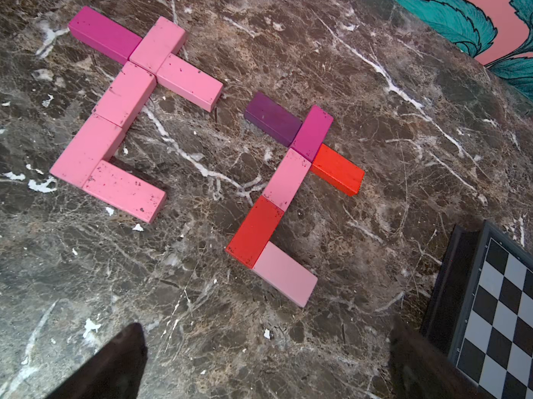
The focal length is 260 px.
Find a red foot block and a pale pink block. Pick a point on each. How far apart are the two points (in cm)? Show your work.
Red foot block: pixel (247, 244), depth: about 24.4 cm
Pale pink block: pixel (117, 187), depth: about 22.4 cm
Gap in the image plane: about 12.3 cm
Depth gap = 24.4 - 22.4 = 2.0 cm
Distance = sqrt(gap in the image plane^2 + depth gap^2) = sqrt(12.3^2 + 2.0^2) = 12.5 cm
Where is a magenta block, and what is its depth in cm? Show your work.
Position in the image: (94, 29)
Edges: (95, 49), (111, 20)
Size in pixels = sqrt((111 - 95)^2 + (49 - 20)^2) = 33 px
True size: about 3.2 cm
Depth = focal length * true size / size in pixels = 260 * 3.2 / 33 = 25.2 cm
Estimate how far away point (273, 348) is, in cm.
24.1
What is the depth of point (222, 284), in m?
0.243
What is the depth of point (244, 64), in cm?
30.5
